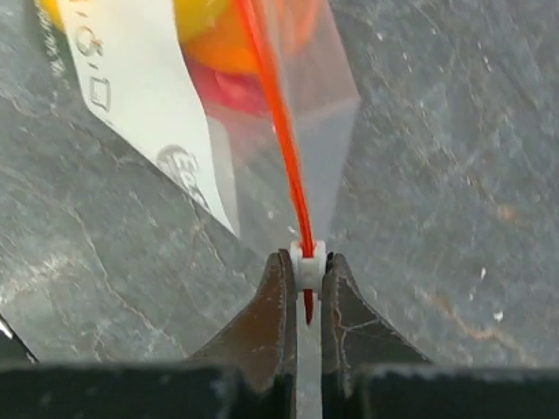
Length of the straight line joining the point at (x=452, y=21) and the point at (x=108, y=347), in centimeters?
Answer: 35.9
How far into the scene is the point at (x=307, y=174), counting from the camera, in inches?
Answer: 15.9
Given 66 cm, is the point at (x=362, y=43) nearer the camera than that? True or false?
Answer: true
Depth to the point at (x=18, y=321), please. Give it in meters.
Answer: 0.362
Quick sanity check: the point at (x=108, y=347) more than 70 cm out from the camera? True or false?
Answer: false
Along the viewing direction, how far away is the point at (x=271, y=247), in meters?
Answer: 0.404
